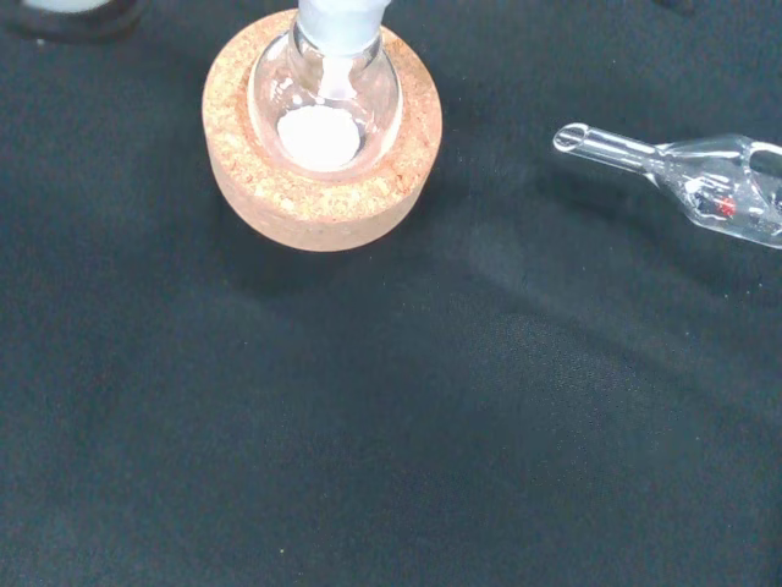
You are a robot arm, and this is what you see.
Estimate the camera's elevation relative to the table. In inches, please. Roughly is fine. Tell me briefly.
It's 10 in up.

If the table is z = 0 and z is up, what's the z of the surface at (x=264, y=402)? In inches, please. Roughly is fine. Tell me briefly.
It's 0 in up.

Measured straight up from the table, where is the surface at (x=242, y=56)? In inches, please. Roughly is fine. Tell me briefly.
It's 1 in up.

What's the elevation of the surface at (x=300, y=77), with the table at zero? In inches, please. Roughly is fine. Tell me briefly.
Its height is 2 in.

